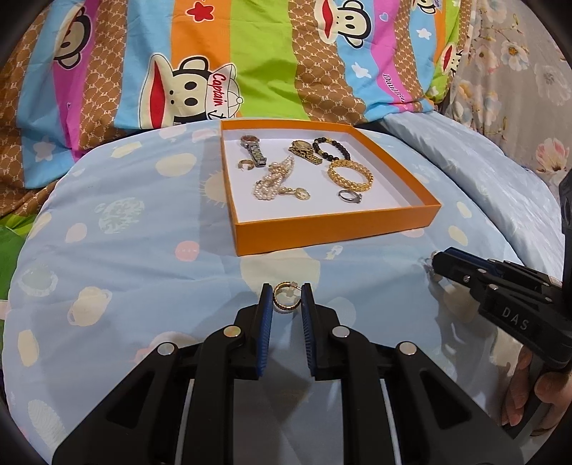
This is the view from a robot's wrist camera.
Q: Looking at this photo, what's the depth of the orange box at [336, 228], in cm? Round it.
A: 16 cm
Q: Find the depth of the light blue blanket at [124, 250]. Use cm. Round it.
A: 14 cm
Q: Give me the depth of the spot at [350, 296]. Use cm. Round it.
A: 14 cm
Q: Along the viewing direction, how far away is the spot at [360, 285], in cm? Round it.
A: 15 cm
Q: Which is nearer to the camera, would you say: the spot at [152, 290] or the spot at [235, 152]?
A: the spot at [152, 290]
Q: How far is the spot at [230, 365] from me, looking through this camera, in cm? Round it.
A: 6 cm
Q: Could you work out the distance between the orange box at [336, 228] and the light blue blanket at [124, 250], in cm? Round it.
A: 17 cm
